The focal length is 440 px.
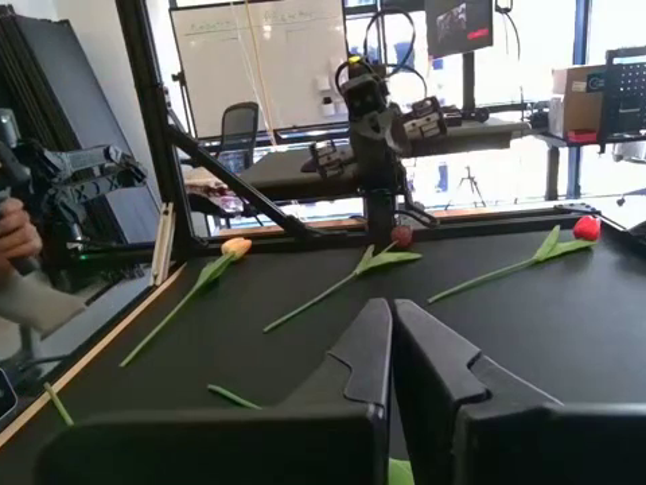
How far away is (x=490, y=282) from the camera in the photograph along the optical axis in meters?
0.577

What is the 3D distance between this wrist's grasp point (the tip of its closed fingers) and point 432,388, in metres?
0.038

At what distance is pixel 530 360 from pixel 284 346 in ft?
0.839

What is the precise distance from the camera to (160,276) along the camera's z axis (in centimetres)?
74.4

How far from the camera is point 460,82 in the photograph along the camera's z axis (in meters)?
1.419

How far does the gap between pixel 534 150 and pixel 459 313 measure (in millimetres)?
2894

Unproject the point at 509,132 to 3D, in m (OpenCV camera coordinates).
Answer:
(0.490, -0.288, 1.113)

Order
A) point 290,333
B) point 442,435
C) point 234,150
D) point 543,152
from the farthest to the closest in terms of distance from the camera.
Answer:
point 234,150 → point 543,152 → point 290,333 → point 442,435

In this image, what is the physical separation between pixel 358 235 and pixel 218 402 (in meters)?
0.430

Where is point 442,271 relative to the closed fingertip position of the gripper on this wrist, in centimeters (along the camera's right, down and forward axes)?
(15.7, 2.4, 52.3)

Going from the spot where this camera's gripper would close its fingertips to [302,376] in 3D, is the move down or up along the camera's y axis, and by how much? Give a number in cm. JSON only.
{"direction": "down", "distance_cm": 11.3}

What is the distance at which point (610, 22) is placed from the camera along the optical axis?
2.876 m

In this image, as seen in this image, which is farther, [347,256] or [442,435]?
[347,256]

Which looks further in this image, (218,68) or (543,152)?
(218,68)

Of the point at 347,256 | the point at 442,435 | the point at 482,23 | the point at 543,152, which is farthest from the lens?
the point at 543,152

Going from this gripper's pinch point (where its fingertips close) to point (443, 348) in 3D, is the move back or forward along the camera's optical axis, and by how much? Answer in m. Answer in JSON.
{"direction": "back", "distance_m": 0.032}

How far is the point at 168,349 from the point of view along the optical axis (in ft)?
1.712

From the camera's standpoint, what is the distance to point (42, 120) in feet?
10.419

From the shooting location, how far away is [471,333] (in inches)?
18.27

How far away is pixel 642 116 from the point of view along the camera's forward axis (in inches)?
83.29

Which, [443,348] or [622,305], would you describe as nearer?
[443,348]

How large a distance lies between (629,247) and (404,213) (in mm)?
354

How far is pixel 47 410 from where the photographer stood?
447 millimetres

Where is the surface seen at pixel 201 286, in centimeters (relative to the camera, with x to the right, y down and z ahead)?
(-18.6, 6.8, 69.3)

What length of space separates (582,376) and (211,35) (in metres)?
3.719

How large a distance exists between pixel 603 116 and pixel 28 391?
8.370ft

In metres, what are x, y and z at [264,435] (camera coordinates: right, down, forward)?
(-0.005, 0.015, 0.035)
